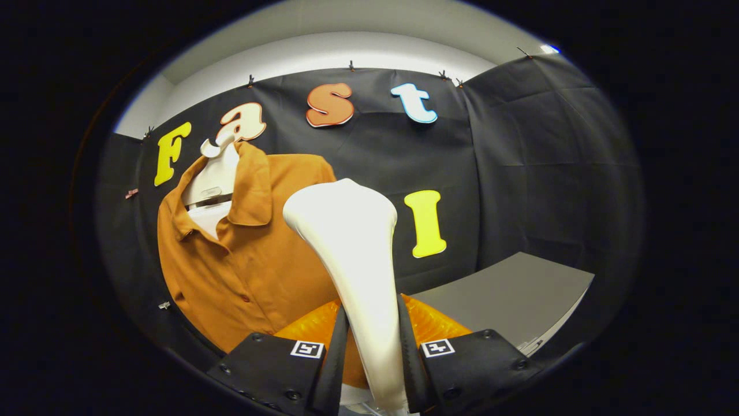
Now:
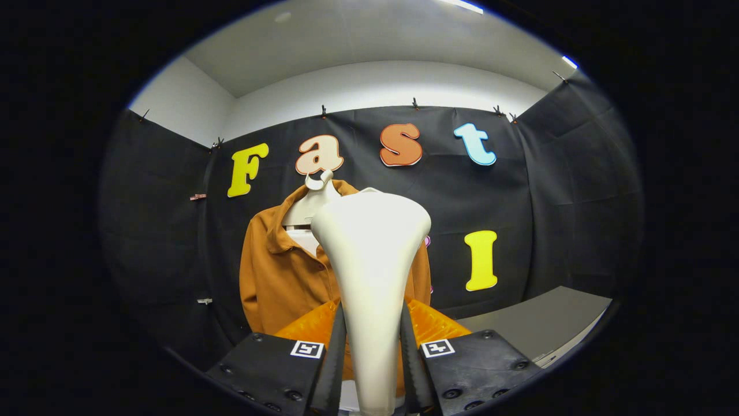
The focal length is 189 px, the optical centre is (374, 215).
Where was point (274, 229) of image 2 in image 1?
[173, 211]
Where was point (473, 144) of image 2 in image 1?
[411, 103]
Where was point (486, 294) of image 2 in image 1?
[437, 260]
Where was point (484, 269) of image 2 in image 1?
[430, 233]
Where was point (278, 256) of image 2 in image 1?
[184, 243]
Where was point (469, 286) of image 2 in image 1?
[416, 253]
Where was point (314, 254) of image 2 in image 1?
[214, 236]
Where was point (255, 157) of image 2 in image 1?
[178, 138]
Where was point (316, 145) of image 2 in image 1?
[238, 115]
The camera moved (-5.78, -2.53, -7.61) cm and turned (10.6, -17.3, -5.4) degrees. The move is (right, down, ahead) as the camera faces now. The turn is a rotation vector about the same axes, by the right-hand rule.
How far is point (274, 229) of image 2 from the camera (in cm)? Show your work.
Match in image 1: (173, 211)
Lens distortion: too large to triangulate
Estimated depth ≈ 32.8 cm
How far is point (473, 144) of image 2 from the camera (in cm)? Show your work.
Match in image 1: (411, 103)
Lens distortion: too large to triangulate
Estimated depth ≈ 81.3 cm
